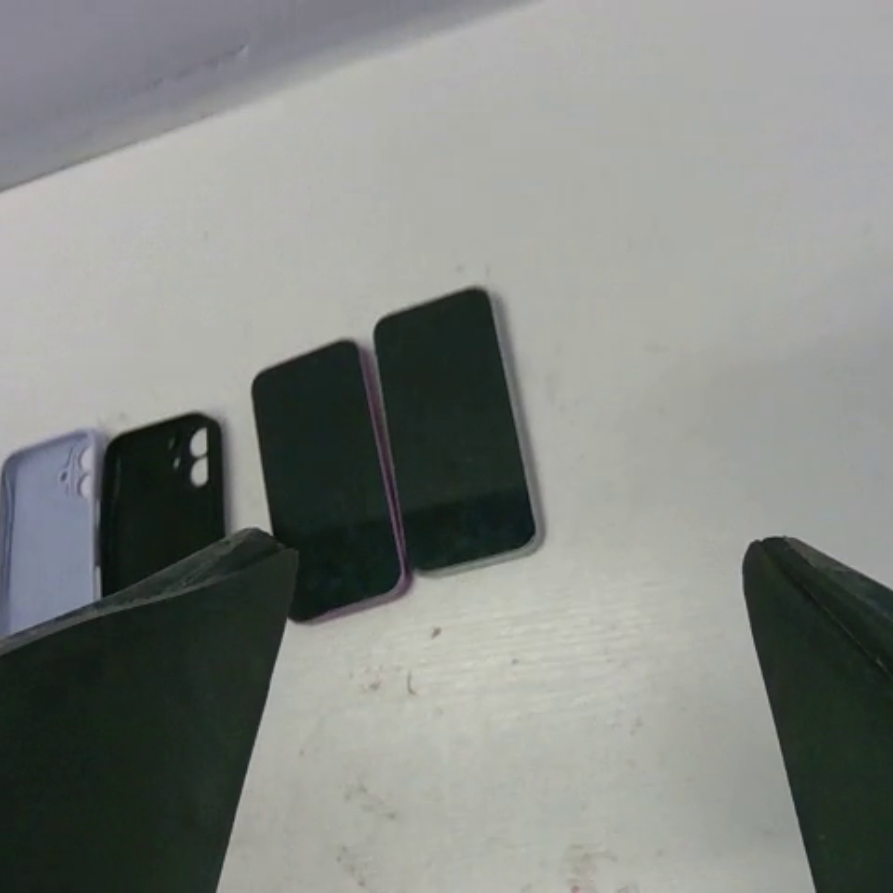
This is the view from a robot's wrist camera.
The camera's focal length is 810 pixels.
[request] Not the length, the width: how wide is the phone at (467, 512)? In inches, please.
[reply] Something like 2.7 inches.
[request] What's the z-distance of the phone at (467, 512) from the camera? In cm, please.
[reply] Roughly 40.6 centimeters.
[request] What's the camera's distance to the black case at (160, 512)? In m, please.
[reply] Close to 0.460 meters.
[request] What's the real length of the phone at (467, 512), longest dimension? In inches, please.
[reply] Around 5.7 inches long.
